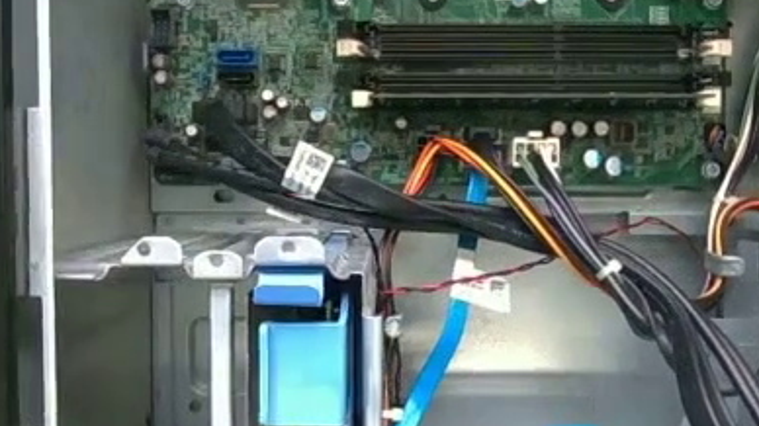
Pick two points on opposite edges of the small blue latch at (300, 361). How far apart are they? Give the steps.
Real size ~ 2.2 cm
Endpoints: (259, 361), (349, 361)
Size in pixels = 349 - 259 = 90 px
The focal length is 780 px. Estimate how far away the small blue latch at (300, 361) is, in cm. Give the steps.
Depth = focal length * real size / size in pixels = 780 * 2.2 / 90 = 19.1 cm
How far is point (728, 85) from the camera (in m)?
0.310
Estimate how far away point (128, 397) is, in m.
0.311
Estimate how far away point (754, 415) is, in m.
0.242
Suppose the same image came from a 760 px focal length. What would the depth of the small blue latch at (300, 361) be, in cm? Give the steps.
Depth = focal length * real size / size in pixels = 760 * 2.2 / 90 = 18.6 cm
